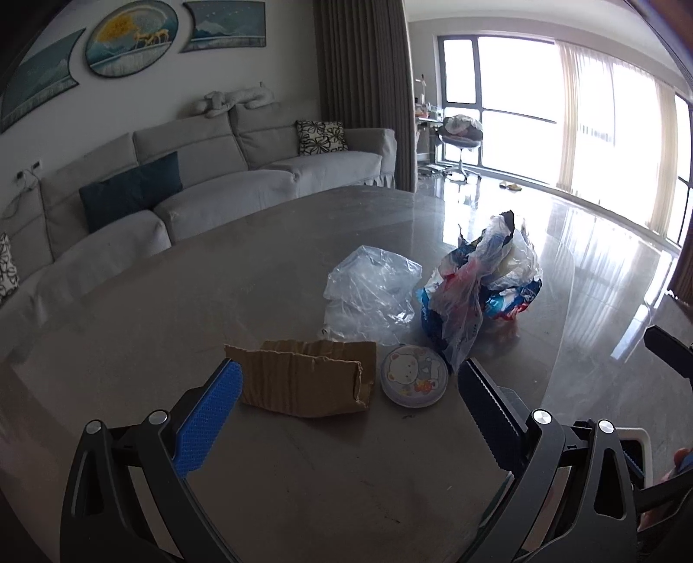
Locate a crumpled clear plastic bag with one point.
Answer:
[370,295]

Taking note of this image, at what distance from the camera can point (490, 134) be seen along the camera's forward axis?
9.267ft

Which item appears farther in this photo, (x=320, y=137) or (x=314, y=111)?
(x=314, y=111)

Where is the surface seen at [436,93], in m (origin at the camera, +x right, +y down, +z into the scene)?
(1.255, -2.771, 2.856)

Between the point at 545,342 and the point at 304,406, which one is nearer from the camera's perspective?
the point at 304,406

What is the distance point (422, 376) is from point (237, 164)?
1.858m

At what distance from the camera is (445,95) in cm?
292.3

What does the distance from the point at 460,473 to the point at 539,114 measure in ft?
12.898

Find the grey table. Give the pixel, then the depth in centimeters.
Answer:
(130,347), 25.3 centimeters

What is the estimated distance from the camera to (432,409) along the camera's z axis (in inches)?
7.38

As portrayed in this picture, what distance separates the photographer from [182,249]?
1.608 feet

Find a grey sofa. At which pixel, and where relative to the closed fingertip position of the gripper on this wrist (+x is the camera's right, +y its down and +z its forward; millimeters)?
(217,186), offset (-654, -554, 1024)

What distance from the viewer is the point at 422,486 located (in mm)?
136

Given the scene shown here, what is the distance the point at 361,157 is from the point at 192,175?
1.117m

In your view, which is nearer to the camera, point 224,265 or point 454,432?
point 454,432

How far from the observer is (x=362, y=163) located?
5.408ft

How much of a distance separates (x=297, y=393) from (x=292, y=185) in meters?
1.339

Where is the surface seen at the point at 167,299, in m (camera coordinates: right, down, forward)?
(-0.271, 0.015, 0.336)

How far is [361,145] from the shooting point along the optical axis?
1833mm

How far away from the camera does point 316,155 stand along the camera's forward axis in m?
1.622
